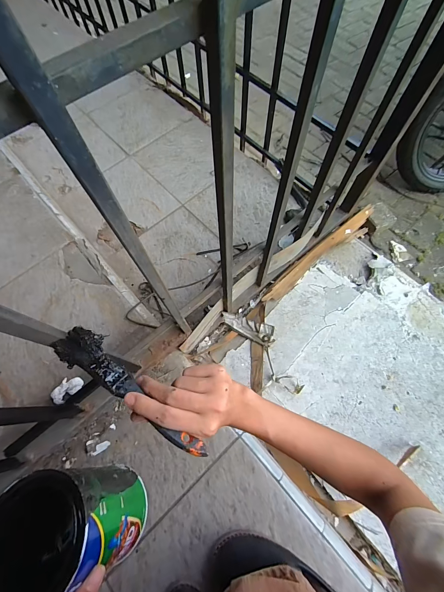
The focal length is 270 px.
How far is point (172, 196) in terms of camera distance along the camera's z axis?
2.888 feet

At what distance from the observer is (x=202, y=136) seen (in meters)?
0.97

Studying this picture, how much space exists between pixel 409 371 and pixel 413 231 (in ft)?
2.02

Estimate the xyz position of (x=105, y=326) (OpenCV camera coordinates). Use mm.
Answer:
(-252, 65, 592)

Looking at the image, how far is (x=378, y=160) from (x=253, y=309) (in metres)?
0.45

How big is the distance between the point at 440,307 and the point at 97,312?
0.84 m

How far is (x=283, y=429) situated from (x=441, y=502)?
496mm

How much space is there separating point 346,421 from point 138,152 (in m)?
1.03

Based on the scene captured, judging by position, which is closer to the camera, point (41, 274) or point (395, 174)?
point (41, 274)

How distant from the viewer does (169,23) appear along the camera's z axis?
0.15 metres

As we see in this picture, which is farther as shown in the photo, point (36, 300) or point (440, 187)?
point (440, 187)

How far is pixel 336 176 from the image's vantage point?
568mm

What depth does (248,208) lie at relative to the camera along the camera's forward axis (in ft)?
2.80

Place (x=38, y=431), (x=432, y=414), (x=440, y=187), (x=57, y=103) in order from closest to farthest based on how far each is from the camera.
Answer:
(x=57, y=103), (x=38, y=431), (x=432, y=414), (x=440, y=187)

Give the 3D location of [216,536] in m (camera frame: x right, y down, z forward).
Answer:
(-0.008, 0.396, 0.453)

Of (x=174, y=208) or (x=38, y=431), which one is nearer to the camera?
(x=38, y=431)

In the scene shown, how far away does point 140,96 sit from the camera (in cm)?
105.3

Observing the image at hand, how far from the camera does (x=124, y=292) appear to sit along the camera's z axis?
0.63 m

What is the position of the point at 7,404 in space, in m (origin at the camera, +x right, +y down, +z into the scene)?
(-0.416, 0.211, 0.540)

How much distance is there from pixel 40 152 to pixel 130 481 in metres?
1.08

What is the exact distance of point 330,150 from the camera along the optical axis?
432 millimetres

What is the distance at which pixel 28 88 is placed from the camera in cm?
12.1

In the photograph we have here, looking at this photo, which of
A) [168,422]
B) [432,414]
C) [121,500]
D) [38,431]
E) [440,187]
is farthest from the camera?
[440,187]
